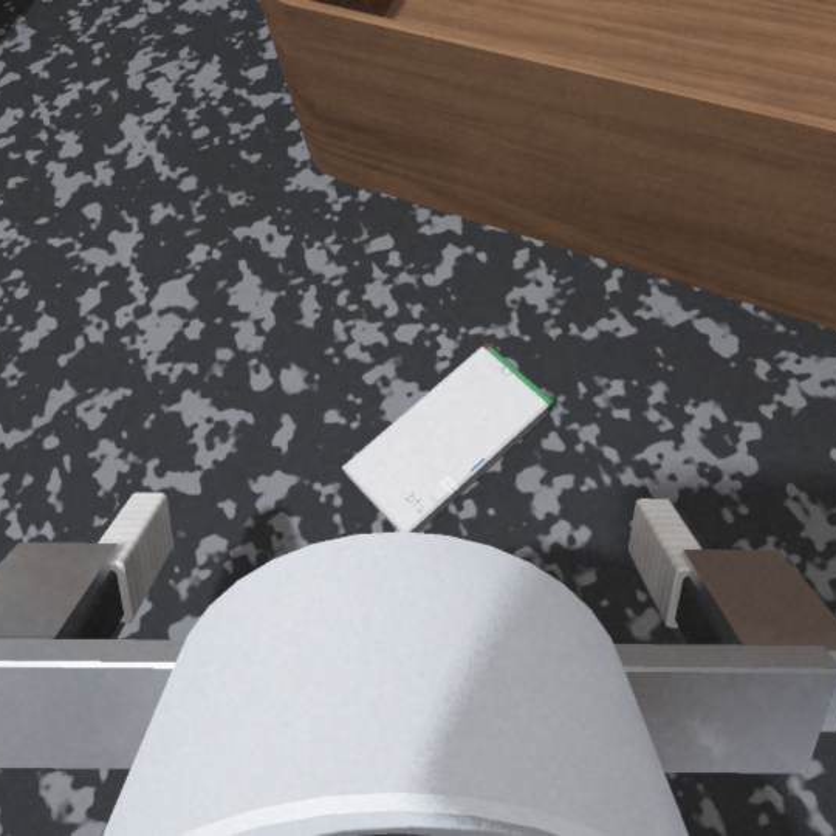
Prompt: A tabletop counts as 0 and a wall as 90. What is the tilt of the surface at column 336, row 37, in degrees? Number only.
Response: 90

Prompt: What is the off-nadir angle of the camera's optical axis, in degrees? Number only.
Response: 24

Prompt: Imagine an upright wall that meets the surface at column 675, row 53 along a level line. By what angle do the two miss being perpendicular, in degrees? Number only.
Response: 0

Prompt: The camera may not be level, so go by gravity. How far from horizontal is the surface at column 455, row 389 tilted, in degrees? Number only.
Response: 0

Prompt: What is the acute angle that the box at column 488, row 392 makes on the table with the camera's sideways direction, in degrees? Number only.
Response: 42

